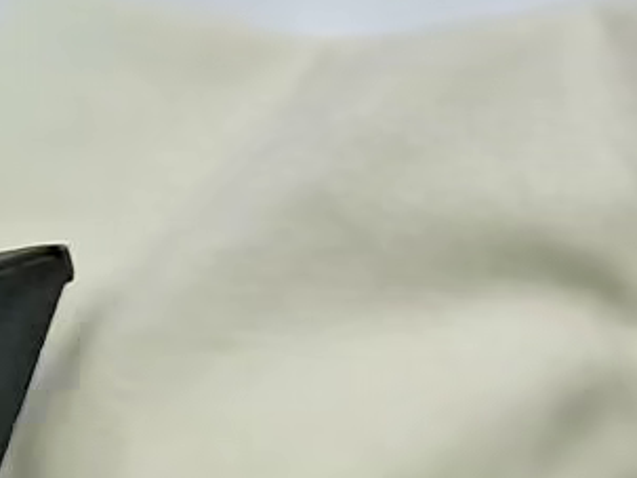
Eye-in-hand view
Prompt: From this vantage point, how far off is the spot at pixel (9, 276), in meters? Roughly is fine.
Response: Close to 0.09 meters.

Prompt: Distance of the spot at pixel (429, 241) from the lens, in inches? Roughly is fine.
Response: About 4 inches from the camera.

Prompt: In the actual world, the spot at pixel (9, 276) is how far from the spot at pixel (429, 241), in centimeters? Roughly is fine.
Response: They're about 6 centimeters apart.

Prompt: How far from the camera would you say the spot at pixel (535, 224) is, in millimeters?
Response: I'd estimate 113 millimeters.

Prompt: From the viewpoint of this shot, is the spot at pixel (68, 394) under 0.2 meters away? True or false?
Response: true

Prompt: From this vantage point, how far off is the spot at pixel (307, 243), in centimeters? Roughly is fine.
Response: Depth: 11 centimeters.

